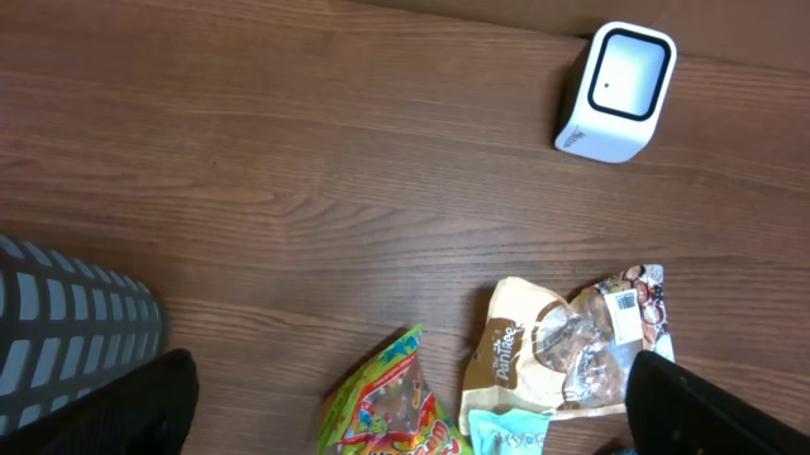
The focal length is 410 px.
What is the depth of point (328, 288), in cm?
43.1
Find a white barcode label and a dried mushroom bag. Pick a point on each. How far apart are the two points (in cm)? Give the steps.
White barcode label: pixel (623, 307), depth ≈ 40.0 cm
Dried mushroom bag: pixel (584, 336), depth ≈ 39.6 cm
Gap in the image plane ≈ 4.9 cm
Depth gap = 40.0 − 39.6 = 0.4 cm
Total distance = √(gap in the image plane² + depth gap²) = √(4.9² + 0.4²) = 4.9 cm
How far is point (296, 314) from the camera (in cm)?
42.3
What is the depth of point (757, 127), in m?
0.511
